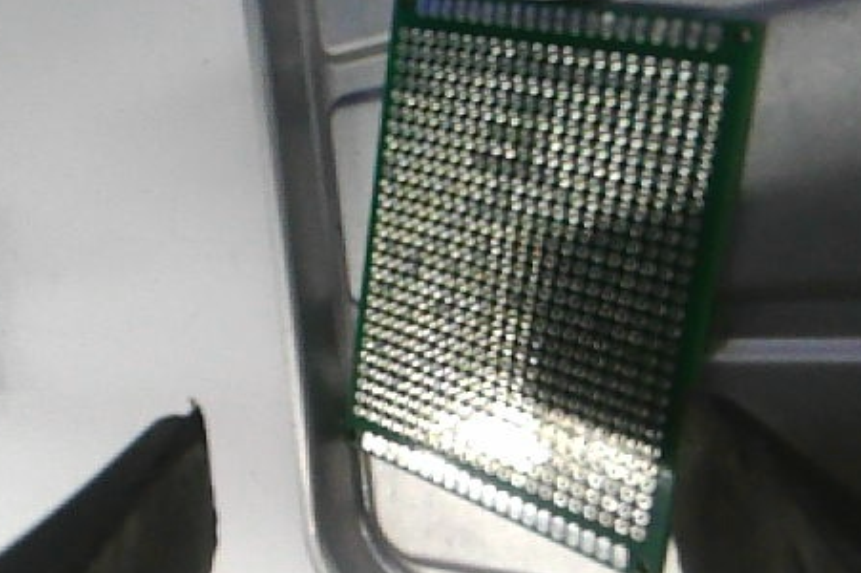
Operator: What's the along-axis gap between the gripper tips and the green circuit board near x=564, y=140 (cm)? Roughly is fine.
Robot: 3 centimetres
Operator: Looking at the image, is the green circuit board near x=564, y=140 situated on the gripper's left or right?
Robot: right
